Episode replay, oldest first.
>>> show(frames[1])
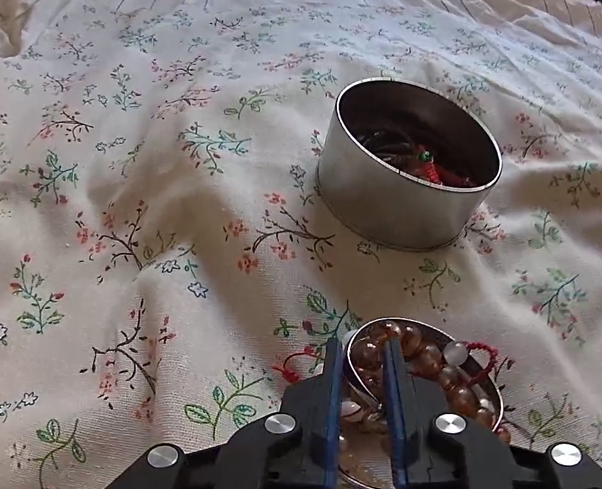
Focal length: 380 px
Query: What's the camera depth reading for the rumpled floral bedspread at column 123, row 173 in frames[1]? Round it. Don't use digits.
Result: nine inches
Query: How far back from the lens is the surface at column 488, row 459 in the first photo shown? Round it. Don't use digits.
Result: two inches
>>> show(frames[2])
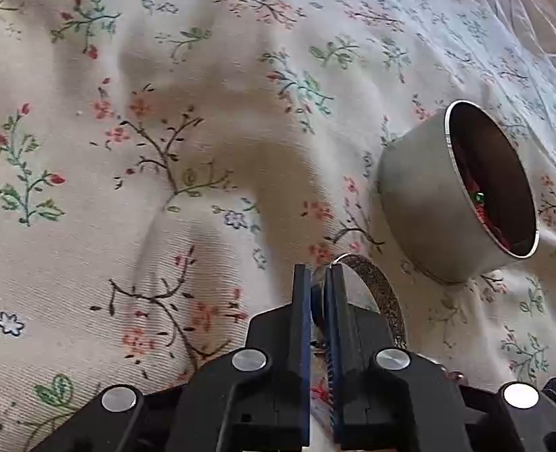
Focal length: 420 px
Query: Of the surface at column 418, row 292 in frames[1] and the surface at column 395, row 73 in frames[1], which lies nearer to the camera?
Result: the surface at column 418, row 292 in frames[1]
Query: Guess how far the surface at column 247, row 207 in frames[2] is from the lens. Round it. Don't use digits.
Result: seven inches
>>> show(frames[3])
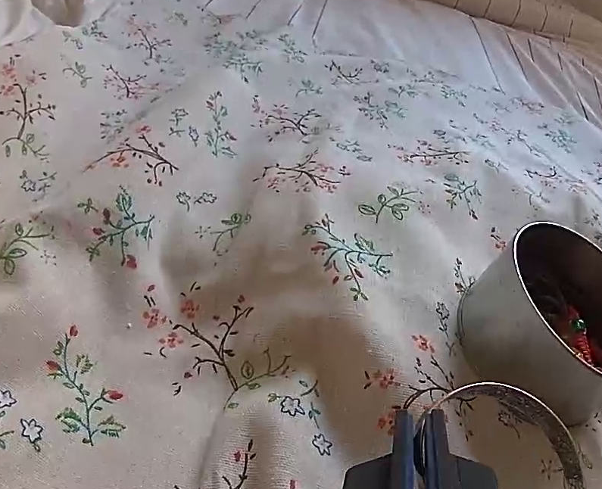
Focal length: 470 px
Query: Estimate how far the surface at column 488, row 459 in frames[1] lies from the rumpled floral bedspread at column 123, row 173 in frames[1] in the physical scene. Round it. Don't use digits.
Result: ten inches
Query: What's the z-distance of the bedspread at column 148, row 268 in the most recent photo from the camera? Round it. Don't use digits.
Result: nine inches
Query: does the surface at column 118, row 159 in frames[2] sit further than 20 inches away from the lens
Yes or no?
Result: no
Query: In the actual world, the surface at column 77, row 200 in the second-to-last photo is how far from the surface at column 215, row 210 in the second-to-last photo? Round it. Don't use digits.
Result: two inches
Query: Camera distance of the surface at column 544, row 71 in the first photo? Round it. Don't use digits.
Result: thirteen inches
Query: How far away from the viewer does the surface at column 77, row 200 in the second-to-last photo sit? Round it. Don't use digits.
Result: six inches
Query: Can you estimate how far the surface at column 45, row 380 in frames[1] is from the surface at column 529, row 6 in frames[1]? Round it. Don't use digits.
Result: thirty-two inches
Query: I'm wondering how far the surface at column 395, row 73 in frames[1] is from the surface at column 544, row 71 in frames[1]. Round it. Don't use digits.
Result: eight inches
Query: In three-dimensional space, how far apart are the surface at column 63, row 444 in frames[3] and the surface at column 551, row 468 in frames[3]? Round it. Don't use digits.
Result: eight inches
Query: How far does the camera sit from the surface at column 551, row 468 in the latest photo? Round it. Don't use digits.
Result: seven inches
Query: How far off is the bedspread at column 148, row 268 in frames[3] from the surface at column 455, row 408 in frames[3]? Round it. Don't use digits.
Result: six inches
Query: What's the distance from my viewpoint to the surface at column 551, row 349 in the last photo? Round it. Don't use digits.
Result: seven inches
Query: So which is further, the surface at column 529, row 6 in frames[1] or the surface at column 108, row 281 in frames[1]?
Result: the surface at column 529, row 6 in frames[1]
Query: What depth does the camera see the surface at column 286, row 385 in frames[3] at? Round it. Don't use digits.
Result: seven inches
